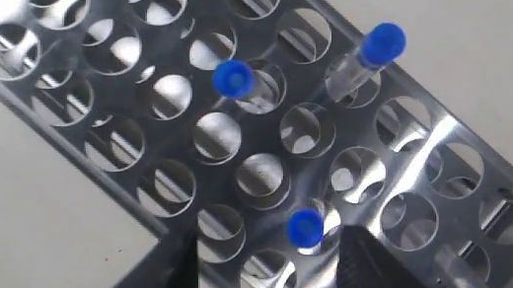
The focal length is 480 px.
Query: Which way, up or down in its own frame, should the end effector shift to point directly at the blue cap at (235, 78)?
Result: up
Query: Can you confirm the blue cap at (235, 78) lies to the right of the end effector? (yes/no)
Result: no
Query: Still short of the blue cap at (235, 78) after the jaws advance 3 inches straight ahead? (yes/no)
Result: no
